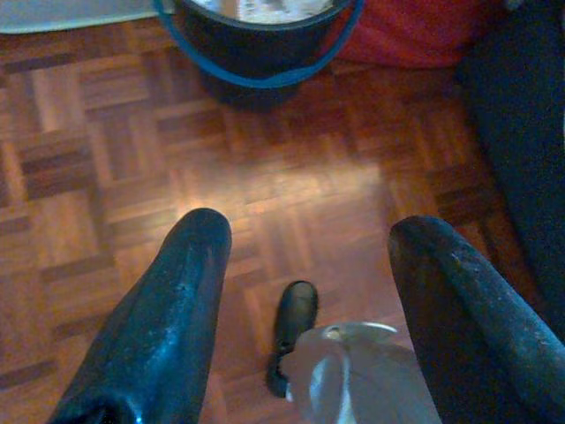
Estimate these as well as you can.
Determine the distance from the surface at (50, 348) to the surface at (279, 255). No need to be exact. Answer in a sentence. The segment joining the surface at (50, 348) and the surface at (279, 255) has a length of 417 mm.
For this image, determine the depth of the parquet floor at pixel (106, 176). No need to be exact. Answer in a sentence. The depth of the parquet floor at pixel (106, 176) is 652 mm.
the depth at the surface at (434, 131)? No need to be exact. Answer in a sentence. From where the picture was taken, the surface at (434, 131) is about 745 mm away.
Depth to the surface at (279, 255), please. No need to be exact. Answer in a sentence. The camera is separated from the surface at (279, 255) by 663 mm.
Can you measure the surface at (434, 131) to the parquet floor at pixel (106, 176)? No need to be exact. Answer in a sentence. The actual distance between the surface at (434, 131) and the parquet floor at pixel (106, 176) is close to 660 mm.
